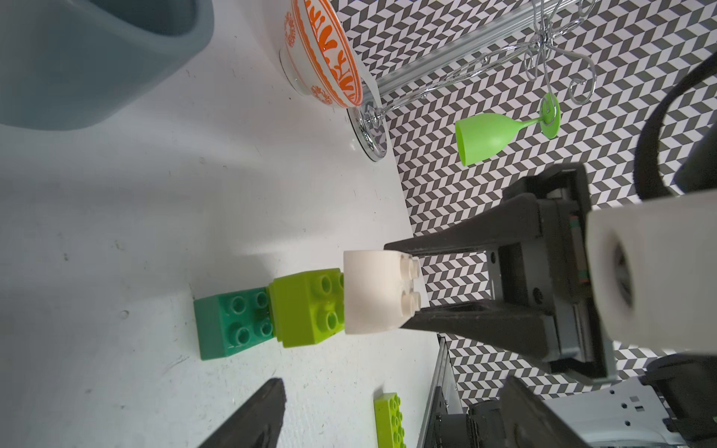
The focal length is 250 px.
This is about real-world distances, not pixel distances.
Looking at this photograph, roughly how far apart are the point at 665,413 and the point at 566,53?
670 millimetres

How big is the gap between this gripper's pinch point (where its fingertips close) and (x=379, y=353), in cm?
26.8

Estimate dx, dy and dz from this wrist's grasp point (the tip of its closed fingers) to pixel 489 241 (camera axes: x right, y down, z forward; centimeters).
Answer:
(5.4, -5.1, 3.0)

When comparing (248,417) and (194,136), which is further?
(194,136)

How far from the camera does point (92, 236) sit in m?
0.11

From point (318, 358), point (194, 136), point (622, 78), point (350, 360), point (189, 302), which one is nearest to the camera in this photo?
point (189, 302)

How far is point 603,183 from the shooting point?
0.58 metres

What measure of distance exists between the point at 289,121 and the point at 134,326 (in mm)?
220

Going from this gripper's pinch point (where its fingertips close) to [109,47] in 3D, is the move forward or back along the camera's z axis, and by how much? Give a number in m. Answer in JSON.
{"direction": "back", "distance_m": 0.023}

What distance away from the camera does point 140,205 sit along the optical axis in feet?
0.42

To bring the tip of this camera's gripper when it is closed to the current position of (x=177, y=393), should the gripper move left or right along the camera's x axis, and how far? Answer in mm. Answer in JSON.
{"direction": "left", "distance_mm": 101}

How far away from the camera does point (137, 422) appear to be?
108mm

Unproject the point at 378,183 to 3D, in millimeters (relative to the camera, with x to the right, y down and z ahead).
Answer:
(-4, -110, 513)

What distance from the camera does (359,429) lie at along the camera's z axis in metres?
0.26

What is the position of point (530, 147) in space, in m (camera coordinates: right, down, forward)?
(0.369, -0.218, 0.620)

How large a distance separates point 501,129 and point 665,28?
449mm

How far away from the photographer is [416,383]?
0.45 meters

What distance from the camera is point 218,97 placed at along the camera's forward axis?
187mm

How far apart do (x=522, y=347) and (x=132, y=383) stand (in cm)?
17.5

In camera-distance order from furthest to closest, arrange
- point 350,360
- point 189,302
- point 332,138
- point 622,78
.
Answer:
point 622,78 > point 332,138 > point 350,360 > point 189,302

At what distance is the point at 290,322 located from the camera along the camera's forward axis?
0.476 feet

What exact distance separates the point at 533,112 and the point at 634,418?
1.936 ft

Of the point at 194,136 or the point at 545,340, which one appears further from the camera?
the point at 194,136

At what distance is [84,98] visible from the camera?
0.283 feet

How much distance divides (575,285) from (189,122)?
0.23 meters

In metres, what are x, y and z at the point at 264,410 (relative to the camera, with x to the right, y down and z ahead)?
(-0.036, 0.049, 0.077)

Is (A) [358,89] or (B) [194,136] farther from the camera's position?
(A) [358,89]
